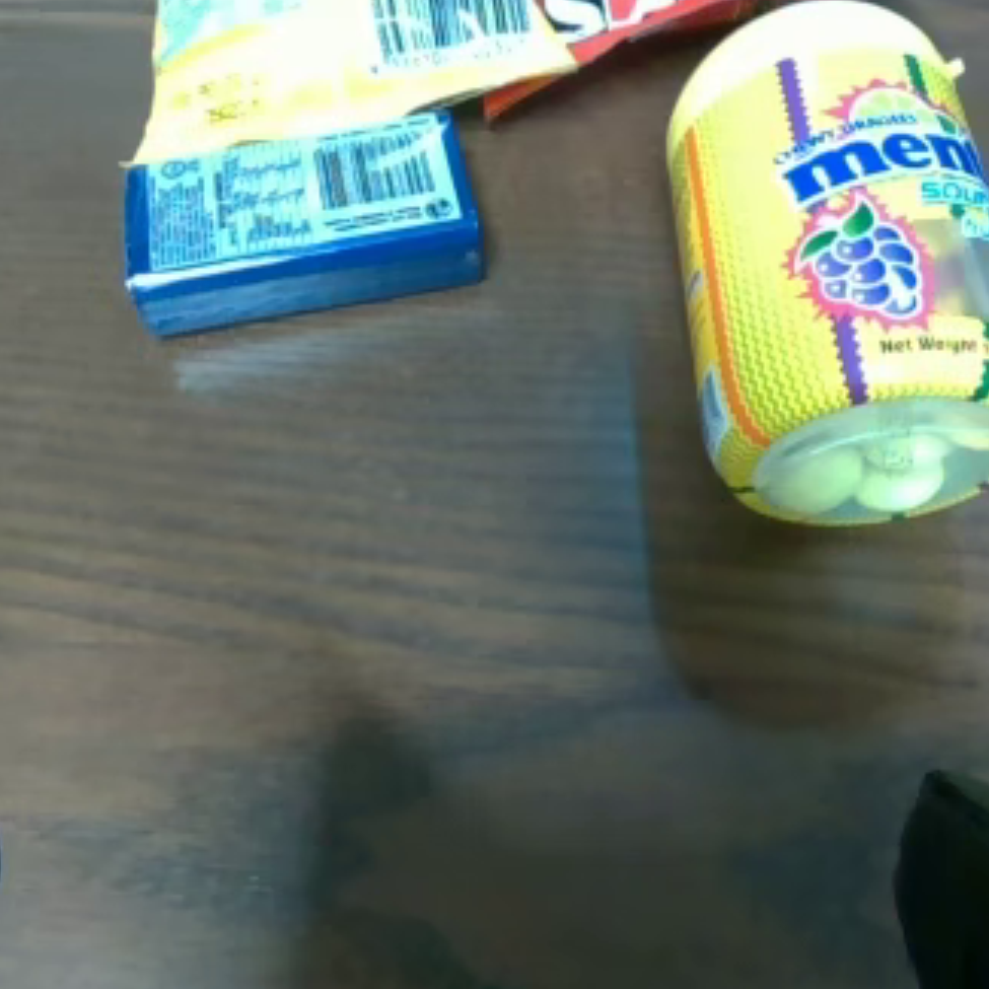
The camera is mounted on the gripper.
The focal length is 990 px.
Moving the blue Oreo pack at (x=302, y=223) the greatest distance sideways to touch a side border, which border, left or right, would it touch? right
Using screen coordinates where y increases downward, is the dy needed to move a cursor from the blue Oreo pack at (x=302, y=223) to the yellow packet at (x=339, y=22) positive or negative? negative
